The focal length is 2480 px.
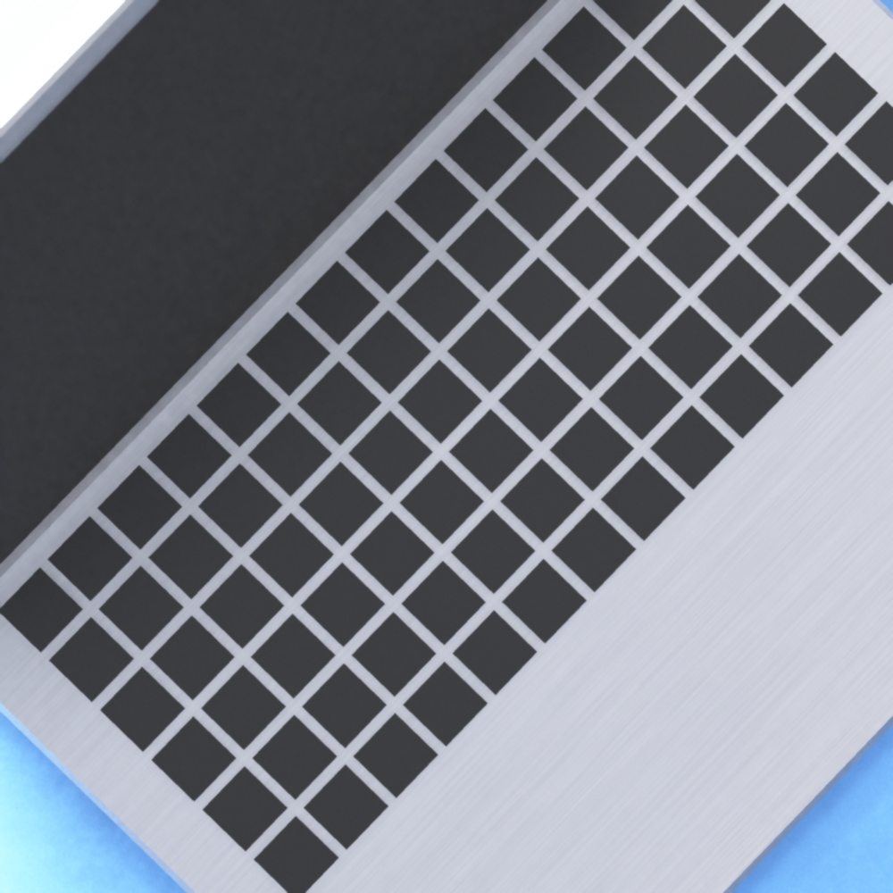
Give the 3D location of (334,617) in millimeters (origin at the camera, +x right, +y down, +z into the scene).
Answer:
(-30, 46, 661)

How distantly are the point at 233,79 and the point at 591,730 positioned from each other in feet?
0.69

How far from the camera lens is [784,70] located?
665 mm

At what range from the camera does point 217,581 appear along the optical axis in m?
0.66

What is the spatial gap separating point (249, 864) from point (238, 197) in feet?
0.60

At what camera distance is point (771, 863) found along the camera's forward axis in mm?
672

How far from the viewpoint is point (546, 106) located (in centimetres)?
66.4

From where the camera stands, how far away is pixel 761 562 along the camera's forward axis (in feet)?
2.17

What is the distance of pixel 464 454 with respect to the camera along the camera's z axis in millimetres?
662

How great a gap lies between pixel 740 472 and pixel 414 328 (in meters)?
0.10

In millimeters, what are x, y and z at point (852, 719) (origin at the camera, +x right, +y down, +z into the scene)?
(108, 73, 661)

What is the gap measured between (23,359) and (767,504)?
0.21 m

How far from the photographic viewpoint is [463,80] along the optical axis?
65.3 cm

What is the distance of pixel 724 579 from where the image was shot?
662 millimetres

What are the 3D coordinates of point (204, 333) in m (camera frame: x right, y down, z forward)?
(-0.063, -0.029, 0.644)

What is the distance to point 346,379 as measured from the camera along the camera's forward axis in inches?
26.08

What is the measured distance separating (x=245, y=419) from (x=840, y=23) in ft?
0.63

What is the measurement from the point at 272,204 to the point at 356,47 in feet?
0.17
